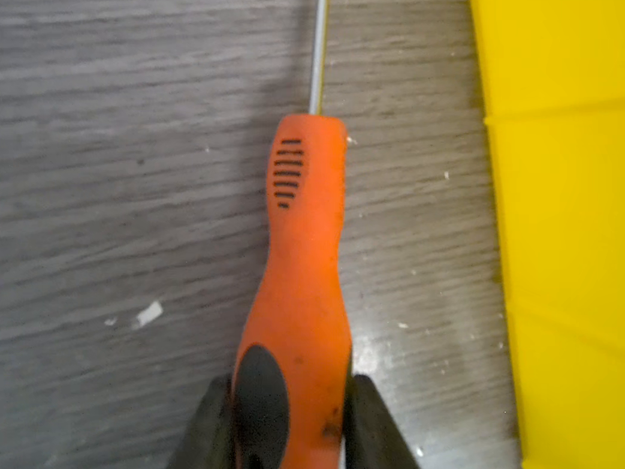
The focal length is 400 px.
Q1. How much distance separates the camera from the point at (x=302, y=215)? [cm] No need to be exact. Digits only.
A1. 8

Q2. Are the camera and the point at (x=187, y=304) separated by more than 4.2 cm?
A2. yes

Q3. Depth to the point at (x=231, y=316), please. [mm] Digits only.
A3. 98

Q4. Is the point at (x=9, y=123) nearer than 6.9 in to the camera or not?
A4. yes

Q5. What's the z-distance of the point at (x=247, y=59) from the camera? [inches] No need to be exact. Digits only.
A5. 4

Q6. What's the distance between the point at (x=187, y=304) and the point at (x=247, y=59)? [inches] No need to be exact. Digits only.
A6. 2

